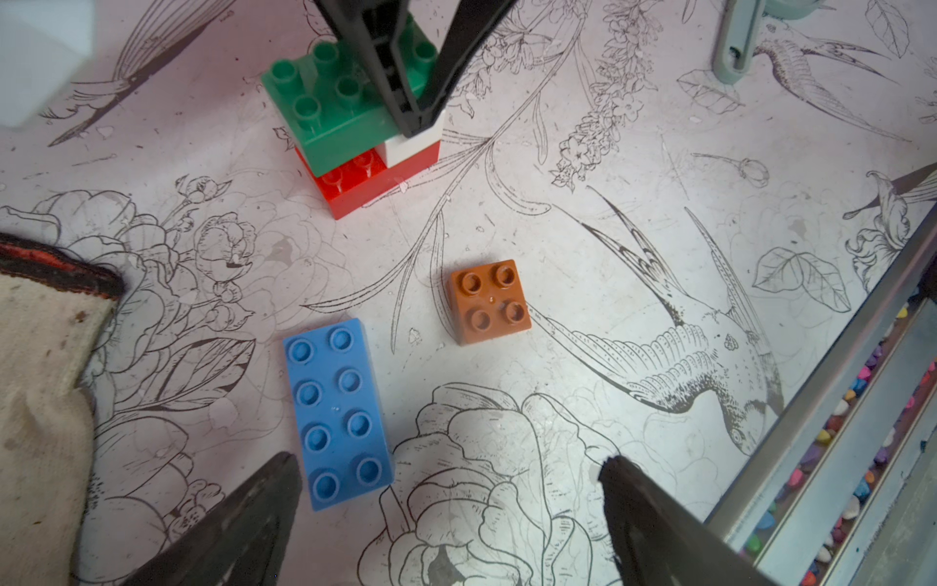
How far should I advance the hand so its fingertips are level with the pale teal dustpan handle @ (730, 68)?
~200 mm

Figure out whether the pale teal dustpan handle @ (730, 68) lies left or right of the hand.
right

In the hand cam, gripper up or down to aim squarely at the pale teal dustpan handle @ (730, 68)?
up

